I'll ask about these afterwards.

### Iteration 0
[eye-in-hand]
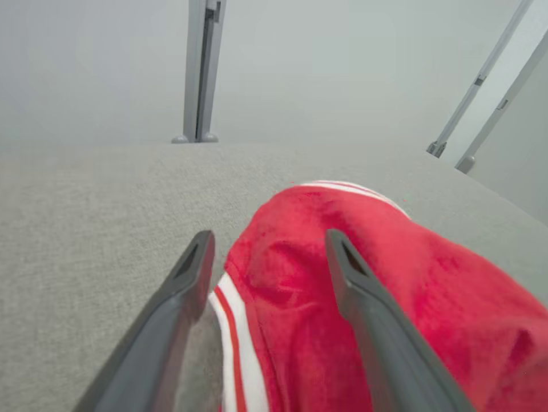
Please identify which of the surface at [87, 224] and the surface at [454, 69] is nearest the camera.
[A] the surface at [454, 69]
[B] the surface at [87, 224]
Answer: B
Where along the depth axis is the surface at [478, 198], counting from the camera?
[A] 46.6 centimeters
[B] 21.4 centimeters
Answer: A
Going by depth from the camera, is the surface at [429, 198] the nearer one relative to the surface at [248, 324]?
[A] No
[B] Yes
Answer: A
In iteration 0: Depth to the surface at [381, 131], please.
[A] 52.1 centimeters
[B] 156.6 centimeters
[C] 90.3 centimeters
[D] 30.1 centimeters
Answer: C

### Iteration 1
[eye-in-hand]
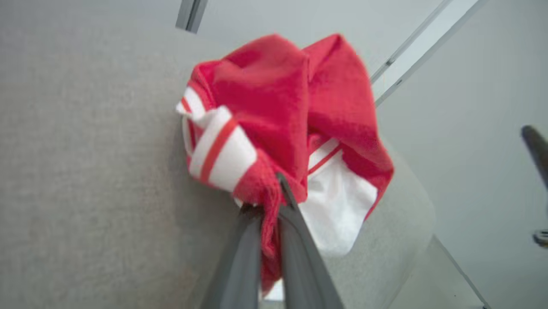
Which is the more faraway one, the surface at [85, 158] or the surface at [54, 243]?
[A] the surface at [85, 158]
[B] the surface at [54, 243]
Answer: A

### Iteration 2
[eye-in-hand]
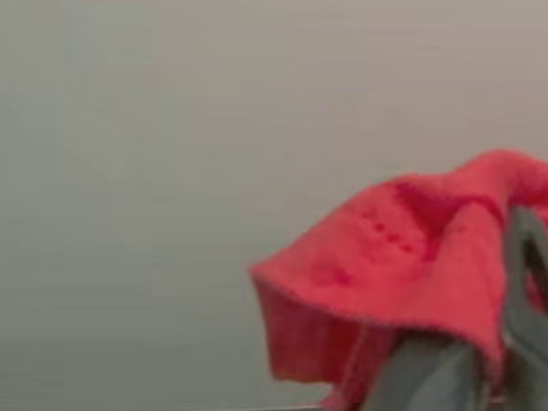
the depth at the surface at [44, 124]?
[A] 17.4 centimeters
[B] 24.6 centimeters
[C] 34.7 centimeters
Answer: C

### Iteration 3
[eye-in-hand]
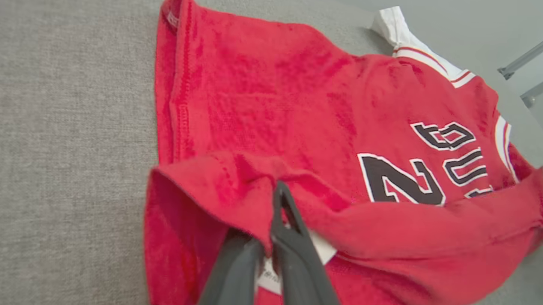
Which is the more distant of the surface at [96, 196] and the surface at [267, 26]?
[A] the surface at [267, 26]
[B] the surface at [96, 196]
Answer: A
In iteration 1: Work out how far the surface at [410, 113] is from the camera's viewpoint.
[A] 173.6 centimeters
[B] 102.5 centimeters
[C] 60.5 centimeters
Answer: B
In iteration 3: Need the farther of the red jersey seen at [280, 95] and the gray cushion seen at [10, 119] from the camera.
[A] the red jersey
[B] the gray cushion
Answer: A
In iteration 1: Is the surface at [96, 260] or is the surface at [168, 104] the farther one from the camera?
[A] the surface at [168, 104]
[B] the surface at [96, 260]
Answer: A
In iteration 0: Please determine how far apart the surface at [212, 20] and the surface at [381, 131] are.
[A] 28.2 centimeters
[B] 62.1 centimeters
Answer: B
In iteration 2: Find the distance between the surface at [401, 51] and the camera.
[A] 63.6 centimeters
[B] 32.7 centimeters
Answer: B
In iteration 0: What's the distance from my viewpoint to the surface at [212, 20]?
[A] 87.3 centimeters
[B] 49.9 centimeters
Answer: B
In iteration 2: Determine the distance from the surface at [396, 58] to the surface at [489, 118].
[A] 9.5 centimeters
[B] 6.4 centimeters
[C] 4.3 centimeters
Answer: B
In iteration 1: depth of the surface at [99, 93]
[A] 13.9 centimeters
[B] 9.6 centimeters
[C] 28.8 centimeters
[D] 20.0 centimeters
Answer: A
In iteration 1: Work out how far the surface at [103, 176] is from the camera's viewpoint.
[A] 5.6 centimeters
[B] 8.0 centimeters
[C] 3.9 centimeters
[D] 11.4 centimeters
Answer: D
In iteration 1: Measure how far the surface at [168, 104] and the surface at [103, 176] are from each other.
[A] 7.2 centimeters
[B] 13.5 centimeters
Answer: A
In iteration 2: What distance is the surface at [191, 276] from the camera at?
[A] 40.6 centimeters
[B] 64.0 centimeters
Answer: A
